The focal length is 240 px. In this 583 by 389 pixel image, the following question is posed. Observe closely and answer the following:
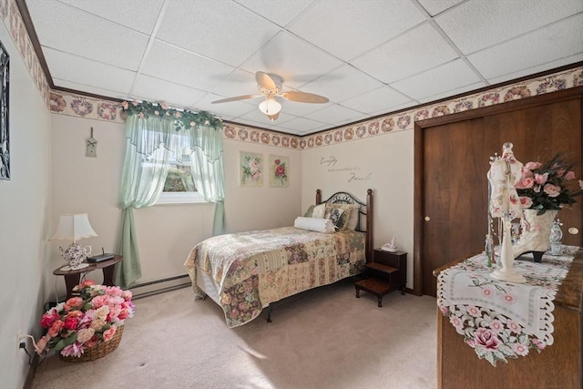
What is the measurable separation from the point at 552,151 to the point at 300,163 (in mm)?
3466

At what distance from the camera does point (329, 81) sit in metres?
2.44

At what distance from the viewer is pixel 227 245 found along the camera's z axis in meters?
2.67

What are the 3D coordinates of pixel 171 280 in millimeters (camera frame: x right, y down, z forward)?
(-1660, 1186, 3391)

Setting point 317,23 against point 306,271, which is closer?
point 317,23

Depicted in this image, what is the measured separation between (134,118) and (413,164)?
11.9 ft

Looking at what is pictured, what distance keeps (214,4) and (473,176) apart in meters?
3.02

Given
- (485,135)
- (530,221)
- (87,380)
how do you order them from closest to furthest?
1. (530,221)
2. (87,380)
3. (485,135)

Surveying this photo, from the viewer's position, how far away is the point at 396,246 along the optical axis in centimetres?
340

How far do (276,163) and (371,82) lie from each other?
2391mm

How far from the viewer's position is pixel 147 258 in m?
3.22

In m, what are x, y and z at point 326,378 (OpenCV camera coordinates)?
(0.25, 1.31, 1.74)

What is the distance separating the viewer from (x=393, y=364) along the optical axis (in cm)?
188

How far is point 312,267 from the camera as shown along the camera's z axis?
2889mm

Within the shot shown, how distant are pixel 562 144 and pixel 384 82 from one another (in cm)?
171

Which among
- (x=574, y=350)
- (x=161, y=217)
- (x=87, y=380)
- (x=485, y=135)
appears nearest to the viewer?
(x=574, y=350)

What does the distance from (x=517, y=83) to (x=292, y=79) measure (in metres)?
2.24

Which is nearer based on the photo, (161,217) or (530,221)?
(530,221)

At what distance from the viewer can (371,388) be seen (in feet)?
5.41

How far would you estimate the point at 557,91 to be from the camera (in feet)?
7.32

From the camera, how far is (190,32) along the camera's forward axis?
1.71m

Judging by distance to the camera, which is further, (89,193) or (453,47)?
(89,193)

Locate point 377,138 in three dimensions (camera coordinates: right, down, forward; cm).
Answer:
(127, -83, 362)
